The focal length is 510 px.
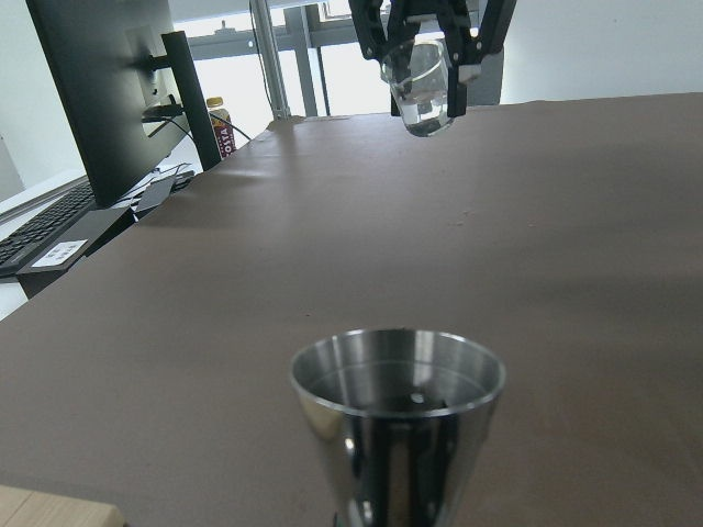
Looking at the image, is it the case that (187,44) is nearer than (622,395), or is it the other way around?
(622,395)

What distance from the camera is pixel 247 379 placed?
41.6 cm

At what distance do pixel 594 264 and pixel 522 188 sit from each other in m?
0.211

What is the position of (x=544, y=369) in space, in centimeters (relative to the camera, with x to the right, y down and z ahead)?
(14.4, 7.7, 38.3)

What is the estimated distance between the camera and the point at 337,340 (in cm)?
13.8

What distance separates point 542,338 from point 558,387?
55 mm

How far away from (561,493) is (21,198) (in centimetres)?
133.4

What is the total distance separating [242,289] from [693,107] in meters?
0.861

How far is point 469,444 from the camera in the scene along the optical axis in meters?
0.121

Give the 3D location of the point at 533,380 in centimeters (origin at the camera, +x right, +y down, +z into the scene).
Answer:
(13.3, 8.3, 37.4)

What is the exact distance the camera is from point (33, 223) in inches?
40.29

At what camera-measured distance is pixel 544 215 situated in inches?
23.75

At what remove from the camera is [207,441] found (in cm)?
36.2

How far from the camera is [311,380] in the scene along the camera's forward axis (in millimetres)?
130

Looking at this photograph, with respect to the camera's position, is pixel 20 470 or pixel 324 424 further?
pixel 20 470

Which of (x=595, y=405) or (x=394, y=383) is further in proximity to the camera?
(x=595, y=405)

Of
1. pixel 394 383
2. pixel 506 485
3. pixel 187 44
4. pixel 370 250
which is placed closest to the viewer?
pixel 394 383

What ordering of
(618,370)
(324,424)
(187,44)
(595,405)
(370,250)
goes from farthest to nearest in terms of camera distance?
(187,44) → (370,250) → (618,370) → (595,405) → (324,424)

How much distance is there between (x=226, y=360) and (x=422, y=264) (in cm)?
22.4

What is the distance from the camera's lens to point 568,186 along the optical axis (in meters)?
0.667

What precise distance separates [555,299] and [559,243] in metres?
0.108

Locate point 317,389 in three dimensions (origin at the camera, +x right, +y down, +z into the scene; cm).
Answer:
(-0.9, 3.1, 13.0)

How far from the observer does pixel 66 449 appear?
372 millimetres
